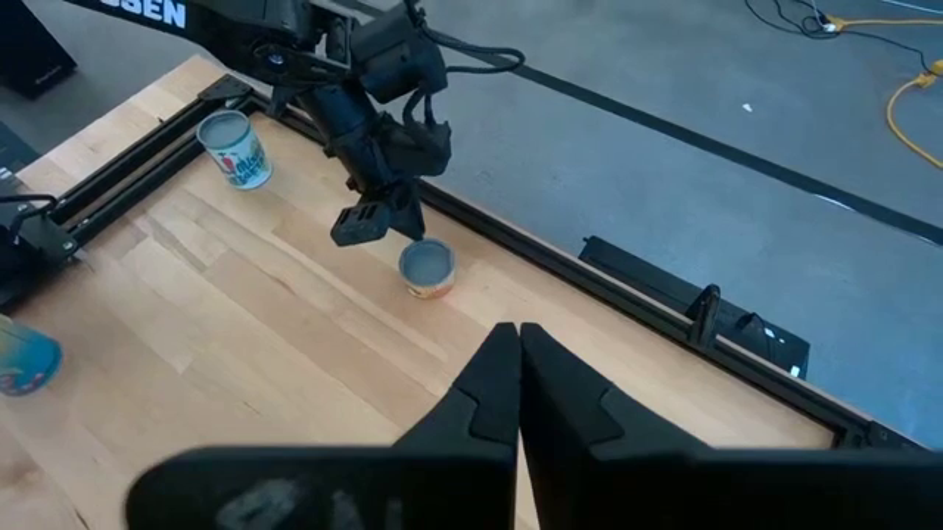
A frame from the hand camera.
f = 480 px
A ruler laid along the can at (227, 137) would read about 10 cm.
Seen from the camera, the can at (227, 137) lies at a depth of 60 cm.
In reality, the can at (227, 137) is 6 cm wide.
